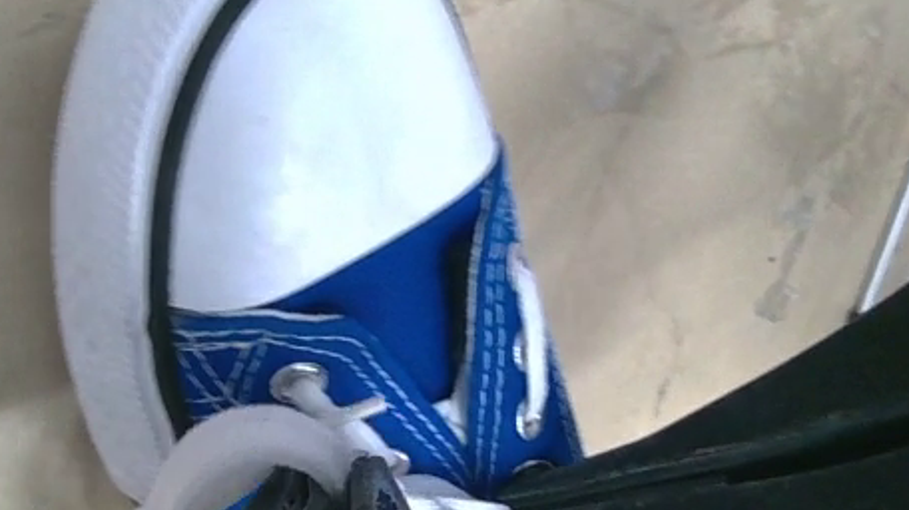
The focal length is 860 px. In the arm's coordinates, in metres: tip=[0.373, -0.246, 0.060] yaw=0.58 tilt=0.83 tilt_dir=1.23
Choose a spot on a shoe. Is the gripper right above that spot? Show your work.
Shoe: at (302, 311)
Spot straight below the gripper: (202, 391)
Offset right in the picture: about -0.005 m (measured parallel to the ground, though from here the point appears right of the landing spot)
Offset up in the picture: about 0.031 m
Picture right, in the arm's axes = (cos(yaw), sin(yaw)) = (cos(0.58), sin(0.58)) = (0.836, 0.548)
Picture up, in the arm's axes = (-sin(yaw), cos(yaw)) = (-0.548, 0.836)
Move = offset right * picture right + offset up * picture up = -0.005 * (0.836, 0.548) + 0.031 * (-0.548, 0.836) = (-0.021, 0.023) m
Goal = tip + move = (0.373, -0.246) + (-0.021, 0.023) = (0.352, -0.223) m
Distance to move = sqrt((-0.021)^2 + 0.023^2) = 0.031 m
Lined up (within 0.02 m)? 0.031 >= 0.02, so no
